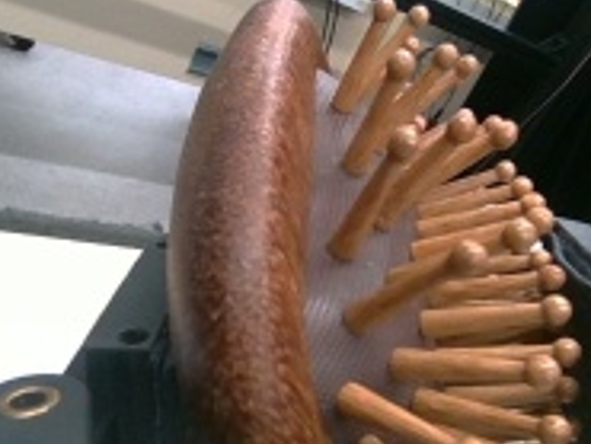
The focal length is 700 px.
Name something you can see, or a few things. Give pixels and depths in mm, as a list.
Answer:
- brush (244,317): 63 mm

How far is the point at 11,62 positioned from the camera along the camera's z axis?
183.6 cm

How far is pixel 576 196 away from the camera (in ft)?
4.773

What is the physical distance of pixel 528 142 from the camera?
133.8 cm

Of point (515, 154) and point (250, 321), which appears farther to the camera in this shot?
point (515, 154)

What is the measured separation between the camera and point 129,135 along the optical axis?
1801mm

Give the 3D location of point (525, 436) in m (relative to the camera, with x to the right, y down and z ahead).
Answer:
(0.027, 0.025, 0.080)

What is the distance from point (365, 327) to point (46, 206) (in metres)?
1.413

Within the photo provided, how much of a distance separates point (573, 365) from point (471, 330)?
0.014 meters

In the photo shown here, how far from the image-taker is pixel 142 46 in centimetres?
134.7

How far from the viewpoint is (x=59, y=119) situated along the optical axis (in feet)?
5.604

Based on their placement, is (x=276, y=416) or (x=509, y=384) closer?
(x=276, y=416)

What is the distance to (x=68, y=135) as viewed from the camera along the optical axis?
1.664 m

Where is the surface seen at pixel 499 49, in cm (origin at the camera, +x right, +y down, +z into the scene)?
(36.7, -30.9, 124.2)

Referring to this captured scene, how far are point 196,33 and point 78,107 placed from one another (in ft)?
1.883

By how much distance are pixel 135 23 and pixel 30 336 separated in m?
1.126

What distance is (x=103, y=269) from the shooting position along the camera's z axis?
0.363 metres

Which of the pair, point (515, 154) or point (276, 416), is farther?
point (515, 154)
